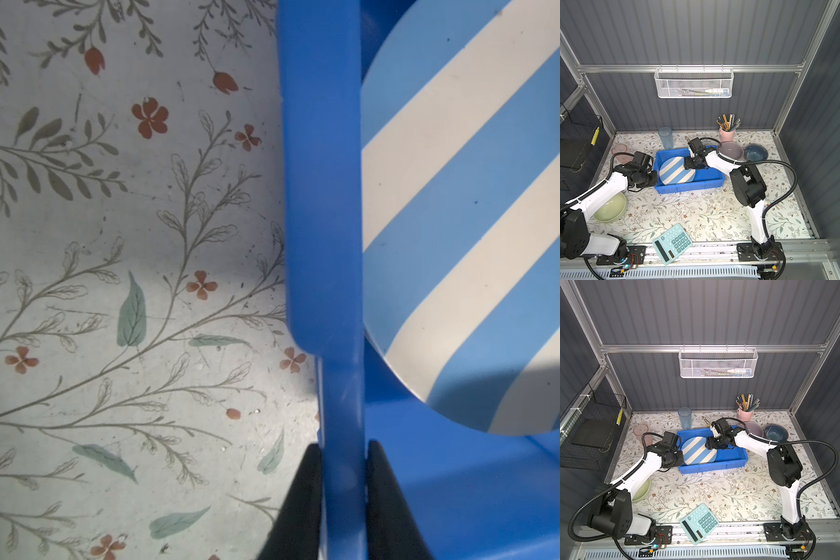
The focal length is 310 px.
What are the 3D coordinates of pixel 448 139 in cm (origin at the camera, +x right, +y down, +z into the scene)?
(7.2, -5.6, 12.3)

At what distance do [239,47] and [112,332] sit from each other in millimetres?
149

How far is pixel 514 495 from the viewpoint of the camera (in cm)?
10.6

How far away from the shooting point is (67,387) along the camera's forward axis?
7.12 inches

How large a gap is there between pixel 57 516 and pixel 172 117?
198 millimetres

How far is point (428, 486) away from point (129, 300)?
0.529 ft

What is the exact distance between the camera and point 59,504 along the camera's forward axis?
18.6 centimetres

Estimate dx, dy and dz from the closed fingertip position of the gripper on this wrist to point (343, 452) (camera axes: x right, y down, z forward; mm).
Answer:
(-1, -7, -9)

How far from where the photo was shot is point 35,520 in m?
0.19

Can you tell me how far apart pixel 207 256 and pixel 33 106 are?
0.314 feet

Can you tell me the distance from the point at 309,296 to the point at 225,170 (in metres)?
0.11

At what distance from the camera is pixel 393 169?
0.12 metres

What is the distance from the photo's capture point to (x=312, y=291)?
8.0cm

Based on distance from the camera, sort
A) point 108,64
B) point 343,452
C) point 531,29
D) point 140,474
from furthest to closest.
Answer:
point 140,474 → point 108,64 → point 531,29 → point 343,452

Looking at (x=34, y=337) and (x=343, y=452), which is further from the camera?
(x=34, y=337)

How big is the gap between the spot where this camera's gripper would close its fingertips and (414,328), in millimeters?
63

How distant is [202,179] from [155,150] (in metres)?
0.02

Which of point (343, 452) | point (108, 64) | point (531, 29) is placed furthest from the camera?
point (108, 64)

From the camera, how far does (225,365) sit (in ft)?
0.60

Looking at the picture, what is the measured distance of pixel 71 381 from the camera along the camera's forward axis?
18.1cm

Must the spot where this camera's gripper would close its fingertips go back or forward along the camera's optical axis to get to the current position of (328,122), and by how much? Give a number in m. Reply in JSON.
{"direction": "back", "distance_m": 0.018}

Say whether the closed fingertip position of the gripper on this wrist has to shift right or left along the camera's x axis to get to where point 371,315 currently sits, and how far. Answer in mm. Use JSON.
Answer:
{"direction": "right", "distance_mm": 21}

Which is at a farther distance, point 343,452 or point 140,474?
point 140,474

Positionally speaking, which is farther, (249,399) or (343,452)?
(249,399)

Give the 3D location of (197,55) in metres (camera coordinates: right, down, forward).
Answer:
(-0.038, -0.104, 0.166)

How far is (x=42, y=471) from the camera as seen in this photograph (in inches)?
7.26

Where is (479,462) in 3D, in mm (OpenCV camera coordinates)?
(87, 75, 122)
